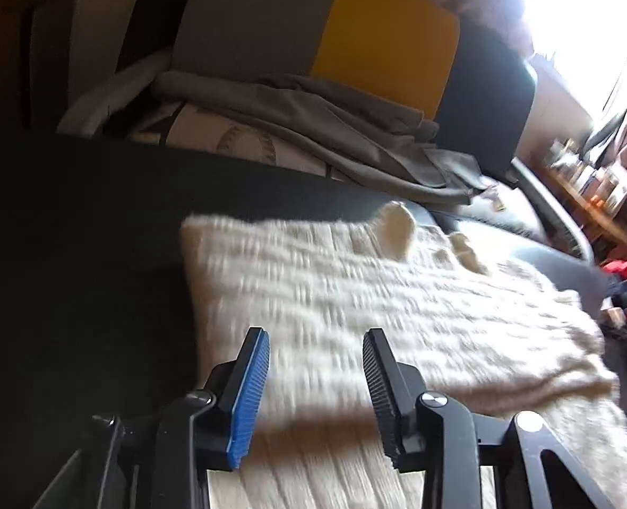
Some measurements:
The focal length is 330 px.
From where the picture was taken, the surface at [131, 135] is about 53.0 cm away.
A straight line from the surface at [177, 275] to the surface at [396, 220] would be 20.4 cm long.
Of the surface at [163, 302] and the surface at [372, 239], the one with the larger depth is the surface at [372, 239].
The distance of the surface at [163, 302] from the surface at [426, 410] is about 19.1 cm.
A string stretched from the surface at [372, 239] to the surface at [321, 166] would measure 37.8 cm.
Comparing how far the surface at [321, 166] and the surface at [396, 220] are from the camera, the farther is the surface at [321, 166].
